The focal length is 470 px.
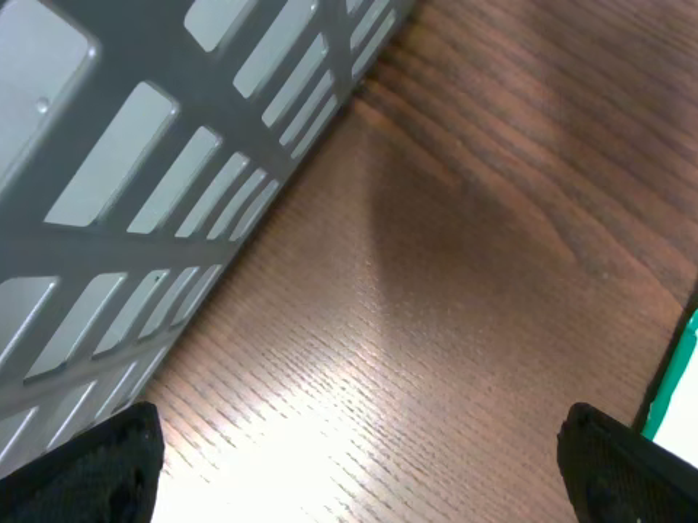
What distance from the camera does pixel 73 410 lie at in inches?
5.96

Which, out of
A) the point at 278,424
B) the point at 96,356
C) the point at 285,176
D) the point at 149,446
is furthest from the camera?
the point at 278,424

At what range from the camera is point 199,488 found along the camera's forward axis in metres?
0.217

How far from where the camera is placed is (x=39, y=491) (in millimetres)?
62

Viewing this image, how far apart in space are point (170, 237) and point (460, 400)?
137 mm

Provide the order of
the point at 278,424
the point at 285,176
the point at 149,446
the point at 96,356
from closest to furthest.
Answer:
the point at 149,446 < the point at 96,356 < the point at 285,176 < the point at 278,424

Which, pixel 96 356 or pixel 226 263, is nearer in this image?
pixel 96 356

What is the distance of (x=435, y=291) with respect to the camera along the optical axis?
208 mm

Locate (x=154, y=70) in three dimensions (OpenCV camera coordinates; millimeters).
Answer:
(-37, -36, 90)

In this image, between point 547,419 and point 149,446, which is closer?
point 149,446

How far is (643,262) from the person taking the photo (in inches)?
7.73

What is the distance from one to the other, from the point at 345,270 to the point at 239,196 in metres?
0.068

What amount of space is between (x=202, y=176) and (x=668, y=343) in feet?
0.633

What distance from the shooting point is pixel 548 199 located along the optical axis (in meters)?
0.203

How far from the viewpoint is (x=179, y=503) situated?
218 millimetres

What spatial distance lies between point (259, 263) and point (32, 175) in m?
0.141

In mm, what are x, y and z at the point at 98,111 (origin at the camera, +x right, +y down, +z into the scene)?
(-44, -27, 84)

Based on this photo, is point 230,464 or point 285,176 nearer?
point 285,176

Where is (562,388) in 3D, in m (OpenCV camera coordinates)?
(0.090, 0.054, 0.198)

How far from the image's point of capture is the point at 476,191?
20.8cm

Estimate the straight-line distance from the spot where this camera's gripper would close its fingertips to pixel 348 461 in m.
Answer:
0.125

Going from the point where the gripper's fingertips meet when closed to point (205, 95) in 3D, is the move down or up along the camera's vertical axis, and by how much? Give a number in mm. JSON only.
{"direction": "up", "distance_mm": 72}

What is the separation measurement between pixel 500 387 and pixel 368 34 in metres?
0.152

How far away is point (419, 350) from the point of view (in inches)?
8.14

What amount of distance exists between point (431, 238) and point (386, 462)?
100 millimetres

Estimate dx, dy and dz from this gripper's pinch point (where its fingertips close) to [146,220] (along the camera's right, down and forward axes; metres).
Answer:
(-0.053, -0.044, 0.026)

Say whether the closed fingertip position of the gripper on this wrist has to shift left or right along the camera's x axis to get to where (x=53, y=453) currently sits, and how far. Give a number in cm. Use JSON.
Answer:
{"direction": "left", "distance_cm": 4.6}
